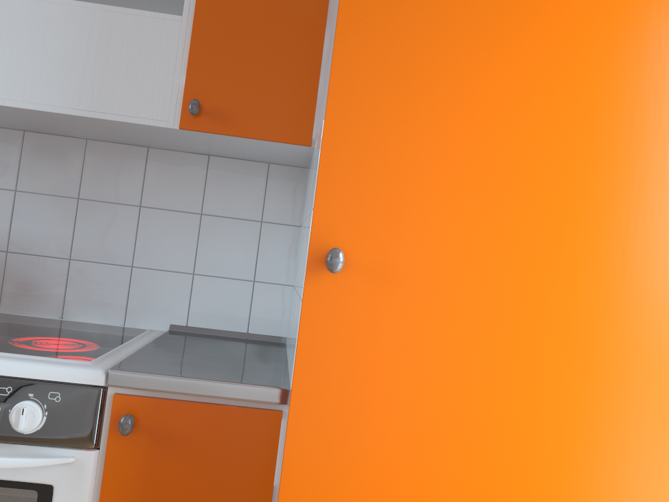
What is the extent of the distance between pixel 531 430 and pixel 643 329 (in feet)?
0.78

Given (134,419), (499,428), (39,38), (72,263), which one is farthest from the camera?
(72,263)

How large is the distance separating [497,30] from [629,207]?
354 mm

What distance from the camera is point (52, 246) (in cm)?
183

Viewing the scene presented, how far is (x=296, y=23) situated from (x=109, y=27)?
18.5 inches

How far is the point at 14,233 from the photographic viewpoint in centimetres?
182

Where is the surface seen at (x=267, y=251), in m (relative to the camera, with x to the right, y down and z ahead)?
(-0.21, 0.00, 1.89)

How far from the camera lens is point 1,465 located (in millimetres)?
1127

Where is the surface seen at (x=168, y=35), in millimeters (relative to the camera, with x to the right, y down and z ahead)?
(-421, -547, 1526)

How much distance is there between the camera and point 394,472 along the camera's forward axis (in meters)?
0.97

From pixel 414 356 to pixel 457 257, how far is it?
170mm

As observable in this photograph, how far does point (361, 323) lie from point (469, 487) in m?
0.31

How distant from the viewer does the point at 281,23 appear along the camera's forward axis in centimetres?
154

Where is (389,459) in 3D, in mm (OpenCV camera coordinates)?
(86, 329, 967)

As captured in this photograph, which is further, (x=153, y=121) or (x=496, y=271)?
(x=153, y=121)

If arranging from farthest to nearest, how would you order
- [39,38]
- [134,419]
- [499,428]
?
[39,38] → [134,419] → [499,428]

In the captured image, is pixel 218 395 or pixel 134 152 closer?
pixel 218 395

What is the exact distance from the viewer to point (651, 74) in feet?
3.23

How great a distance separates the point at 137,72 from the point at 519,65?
0.97 metres

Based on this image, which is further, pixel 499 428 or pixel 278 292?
pixel 278 292

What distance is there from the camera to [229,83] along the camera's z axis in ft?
5.01

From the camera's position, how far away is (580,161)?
3.22ft

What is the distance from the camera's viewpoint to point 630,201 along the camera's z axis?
980 mm
